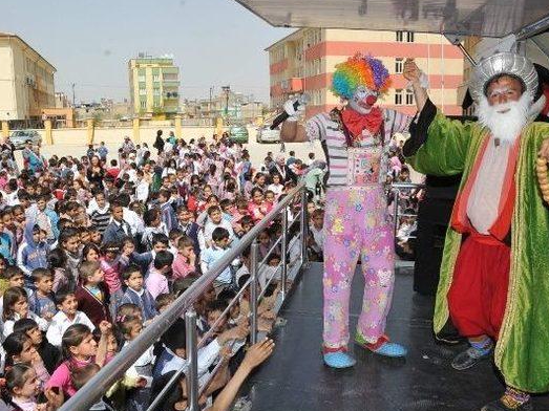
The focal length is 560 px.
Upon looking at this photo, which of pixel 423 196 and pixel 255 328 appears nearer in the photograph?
pixel 255 328

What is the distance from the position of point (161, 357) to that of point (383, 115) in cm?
181

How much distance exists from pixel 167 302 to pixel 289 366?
1388 mm

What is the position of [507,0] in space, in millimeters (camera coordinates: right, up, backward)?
(1499, 1321, -3674)

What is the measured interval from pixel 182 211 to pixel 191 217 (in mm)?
163

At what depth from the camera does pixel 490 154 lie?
9.21ft

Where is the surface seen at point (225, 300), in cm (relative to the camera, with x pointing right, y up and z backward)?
(-38, -72, -422)

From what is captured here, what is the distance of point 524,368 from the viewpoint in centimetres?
265

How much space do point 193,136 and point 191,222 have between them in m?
29.0

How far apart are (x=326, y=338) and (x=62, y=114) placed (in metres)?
51.3

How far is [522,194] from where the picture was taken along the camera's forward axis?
2.67 metres

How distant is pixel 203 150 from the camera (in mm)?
19872

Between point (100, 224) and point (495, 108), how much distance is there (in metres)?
6.16

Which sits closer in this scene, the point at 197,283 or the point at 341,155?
the point at 197,283

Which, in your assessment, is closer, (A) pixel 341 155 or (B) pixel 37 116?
(A) pixel 341 155

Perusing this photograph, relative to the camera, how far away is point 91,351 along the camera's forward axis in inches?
143

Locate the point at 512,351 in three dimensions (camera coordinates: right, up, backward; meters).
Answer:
(1.12, -0.69, -2.67)

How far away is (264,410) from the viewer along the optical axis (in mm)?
2738

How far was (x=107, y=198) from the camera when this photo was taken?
29.5 feet

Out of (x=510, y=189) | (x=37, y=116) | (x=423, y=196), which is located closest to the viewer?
(x=510, y=189)

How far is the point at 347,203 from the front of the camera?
3048 mm

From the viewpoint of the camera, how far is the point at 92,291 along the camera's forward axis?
487cm

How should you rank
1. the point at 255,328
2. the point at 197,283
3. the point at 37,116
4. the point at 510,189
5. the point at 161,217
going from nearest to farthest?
the point at 197,283 < the point at 510,189 < the point at 255,328 < the point at 161,217 < the point at 37,116
